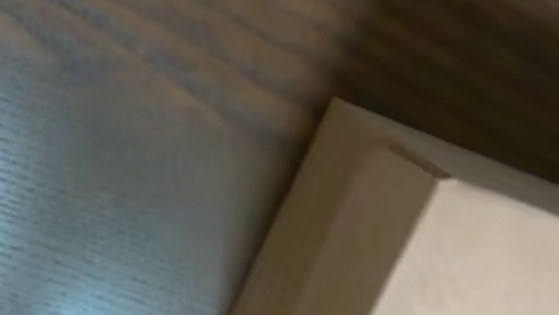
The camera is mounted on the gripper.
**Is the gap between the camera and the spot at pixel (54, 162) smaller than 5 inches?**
Nope

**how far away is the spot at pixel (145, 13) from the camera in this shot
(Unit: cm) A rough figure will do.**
26 centimeters

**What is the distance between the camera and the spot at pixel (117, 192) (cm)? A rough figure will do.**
28 centimeters

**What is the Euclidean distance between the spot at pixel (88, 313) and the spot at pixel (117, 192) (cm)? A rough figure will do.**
6 centimeters

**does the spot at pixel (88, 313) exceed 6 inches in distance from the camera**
Yep

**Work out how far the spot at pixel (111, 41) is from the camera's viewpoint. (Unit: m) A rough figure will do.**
0.26 meters

